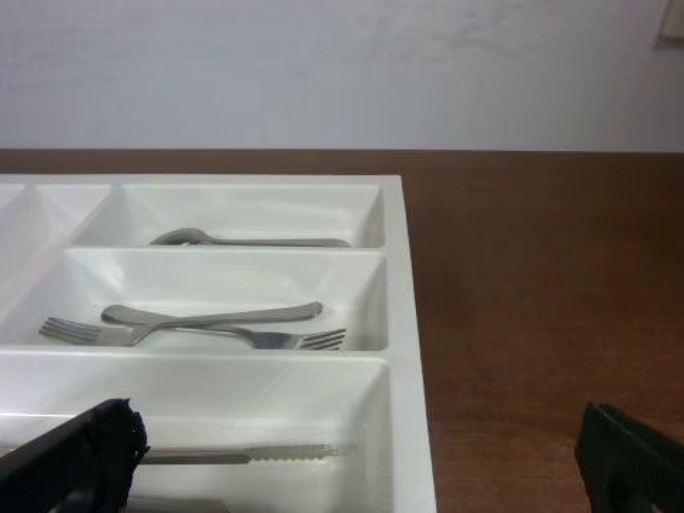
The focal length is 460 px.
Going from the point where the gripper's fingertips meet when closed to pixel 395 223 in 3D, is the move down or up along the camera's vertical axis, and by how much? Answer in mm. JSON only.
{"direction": "up", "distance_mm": 61}

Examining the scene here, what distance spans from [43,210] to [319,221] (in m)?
0.256

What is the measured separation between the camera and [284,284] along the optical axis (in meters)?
0.352

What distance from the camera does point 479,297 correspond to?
36.7 centimetres

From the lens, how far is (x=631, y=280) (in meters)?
0.381

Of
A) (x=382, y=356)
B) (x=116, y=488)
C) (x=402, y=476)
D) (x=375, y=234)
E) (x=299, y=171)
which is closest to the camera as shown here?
(x=116, y=488)

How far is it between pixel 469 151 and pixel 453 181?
3.64 inches

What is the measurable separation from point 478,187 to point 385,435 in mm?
360

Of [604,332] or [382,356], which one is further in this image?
[604,332]

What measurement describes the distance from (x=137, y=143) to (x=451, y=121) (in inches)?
16.40

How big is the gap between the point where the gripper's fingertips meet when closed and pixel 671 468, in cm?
5.5

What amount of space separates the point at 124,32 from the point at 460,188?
1.424 ft

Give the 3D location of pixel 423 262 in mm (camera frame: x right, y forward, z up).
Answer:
(72, 405, -6)

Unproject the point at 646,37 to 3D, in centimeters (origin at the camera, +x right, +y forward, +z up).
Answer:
(34.9, 51.4, 25.0)

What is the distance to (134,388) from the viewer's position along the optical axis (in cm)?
26.9

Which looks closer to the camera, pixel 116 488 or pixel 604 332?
pixel 116 488

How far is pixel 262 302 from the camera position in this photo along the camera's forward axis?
0.361m

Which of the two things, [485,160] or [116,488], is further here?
[485,160]

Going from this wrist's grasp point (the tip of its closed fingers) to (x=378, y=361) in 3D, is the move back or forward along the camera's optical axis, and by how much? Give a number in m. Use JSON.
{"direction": "forward", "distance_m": 0.155}

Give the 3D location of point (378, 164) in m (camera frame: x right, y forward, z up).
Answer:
(0.045, 0.569, 0.113)

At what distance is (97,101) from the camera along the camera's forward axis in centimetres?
59.6

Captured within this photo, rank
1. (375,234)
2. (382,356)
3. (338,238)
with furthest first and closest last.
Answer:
(338,238) → (375,234) → (382,356)

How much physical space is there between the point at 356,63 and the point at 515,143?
0.749 ft

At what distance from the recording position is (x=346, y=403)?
0.863 ft

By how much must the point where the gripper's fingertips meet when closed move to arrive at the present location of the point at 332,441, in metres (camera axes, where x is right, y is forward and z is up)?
(-0.007, 0.170, -0.071)

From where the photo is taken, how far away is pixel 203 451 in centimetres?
26.2

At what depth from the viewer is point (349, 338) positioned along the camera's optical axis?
333 mm
